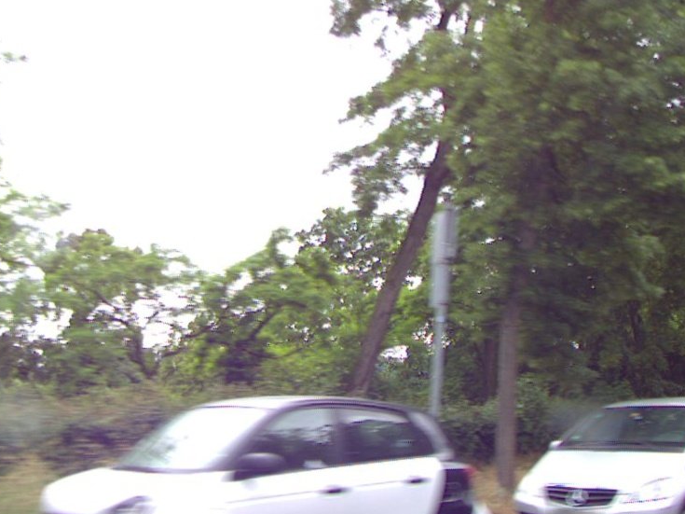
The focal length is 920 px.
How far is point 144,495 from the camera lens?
5.49 meters

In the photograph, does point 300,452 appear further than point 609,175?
No

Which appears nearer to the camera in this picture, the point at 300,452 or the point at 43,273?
the point at 300,452

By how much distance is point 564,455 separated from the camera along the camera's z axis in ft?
33.6

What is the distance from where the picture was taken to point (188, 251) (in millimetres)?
18599

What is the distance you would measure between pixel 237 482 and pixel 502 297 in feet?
25.6

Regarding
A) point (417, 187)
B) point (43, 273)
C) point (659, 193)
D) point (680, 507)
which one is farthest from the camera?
point (417, 187)

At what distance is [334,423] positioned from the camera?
6.73 metres

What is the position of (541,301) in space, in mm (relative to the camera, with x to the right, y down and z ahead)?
(2789, 662, 14166)

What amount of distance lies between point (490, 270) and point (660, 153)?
250 cm

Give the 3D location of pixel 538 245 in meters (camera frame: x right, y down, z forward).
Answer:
(2.55, -0.11, 13.30)

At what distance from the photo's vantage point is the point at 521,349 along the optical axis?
13715 millimetres

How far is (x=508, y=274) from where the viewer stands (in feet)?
43.5

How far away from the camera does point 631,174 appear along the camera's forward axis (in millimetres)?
11841

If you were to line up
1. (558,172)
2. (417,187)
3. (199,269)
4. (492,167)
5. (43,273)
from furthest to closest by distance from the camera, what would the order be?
1. (417,187)
2. (199,269)
3. (43,273)
4. (558,172)
5. (492,167)

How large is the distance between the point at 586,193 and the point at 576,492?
386cm

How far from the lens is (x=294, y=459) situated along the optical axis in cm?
627

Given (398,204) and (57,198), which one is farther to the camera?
(398,204)

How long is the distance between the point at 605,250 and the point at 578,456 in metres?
5.50

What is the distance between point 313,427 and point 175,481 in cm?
125

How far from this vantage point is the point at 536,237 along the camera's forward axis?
14.1 m

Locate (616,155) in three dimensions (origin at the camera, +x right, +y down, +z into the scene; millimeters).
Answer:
(3121, -1095, 11902)

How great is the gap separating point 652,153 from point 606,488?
160 inches
